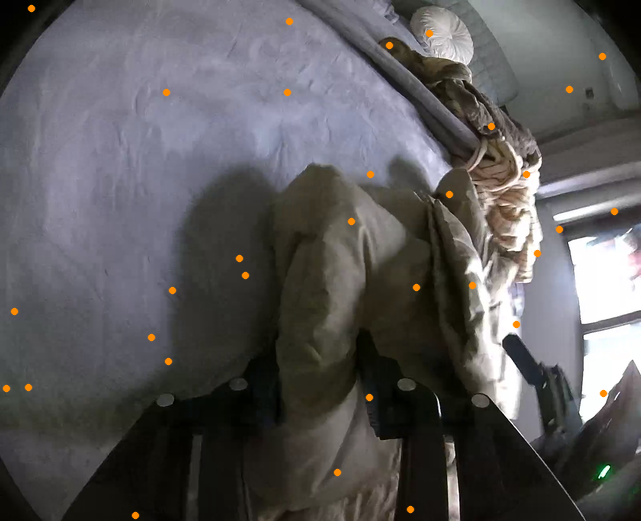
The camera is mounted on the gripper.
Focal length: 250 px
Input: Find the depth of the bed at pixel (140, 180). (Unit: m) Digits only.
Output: 0.078
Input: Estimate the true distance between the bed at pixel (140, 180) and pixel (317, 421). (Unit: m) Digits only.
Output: 0.121
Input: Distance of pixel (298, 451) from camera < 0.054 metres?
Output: no
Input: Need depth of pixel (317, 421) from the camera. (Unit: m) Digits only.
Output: 0.081
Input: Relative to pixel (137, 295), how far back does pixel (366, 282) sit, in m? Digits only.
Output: 0.034
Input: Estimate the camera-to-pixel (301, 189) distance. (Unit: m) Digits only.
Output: 0.106
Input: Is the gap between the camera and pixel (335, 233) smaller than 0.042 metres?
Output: no
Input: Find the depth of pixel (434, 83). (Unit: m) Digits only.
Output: 0.323
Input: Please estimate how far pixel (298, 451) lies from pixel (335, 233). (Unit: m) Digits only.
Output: 0.087
